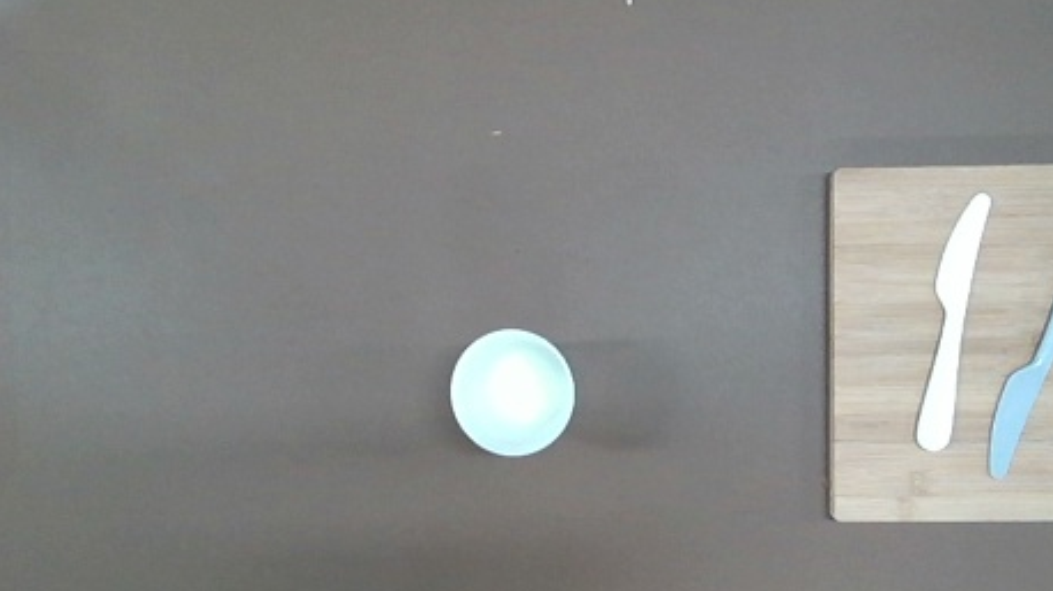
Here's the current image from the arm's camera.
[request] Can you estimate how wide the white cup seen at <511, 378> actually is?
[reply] around 7.4 cm
